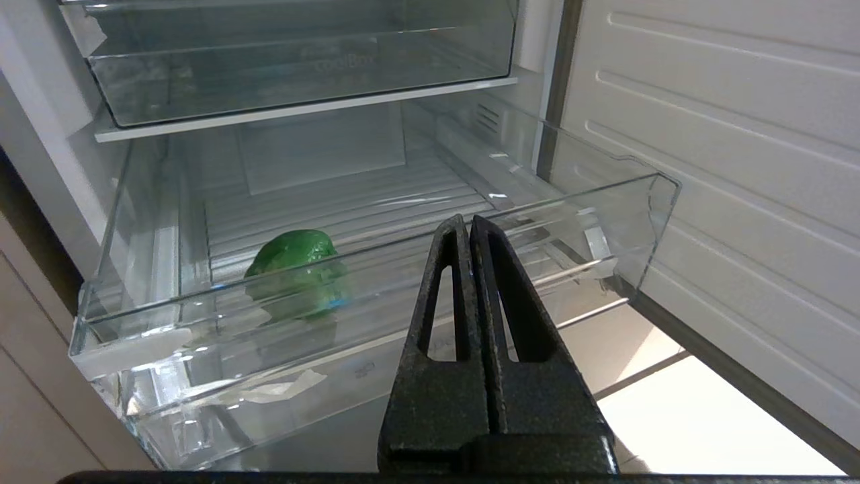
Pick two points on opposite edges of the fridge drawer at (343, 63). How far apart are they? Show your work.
Real size ≈ 38.0 cm
Edges: (89, 63), (510, 63)
Size in the image = 510 − 89 = 421 px
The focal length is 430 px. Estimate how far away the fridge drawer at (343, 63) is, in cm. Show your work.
Depth = focal length × real size / size in the image = 430 × 38.0 / 421 = 38.8 cm
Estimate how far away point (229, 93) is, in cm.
39.5
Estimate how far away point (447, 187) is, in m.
0.573
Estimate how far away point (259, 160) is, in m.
0.544
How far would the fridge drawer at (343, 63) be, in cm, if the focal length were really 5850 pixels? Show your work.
Depth = focal length × real size / size in the image = 5850 × 38.0 / 421 = 528.0 cm
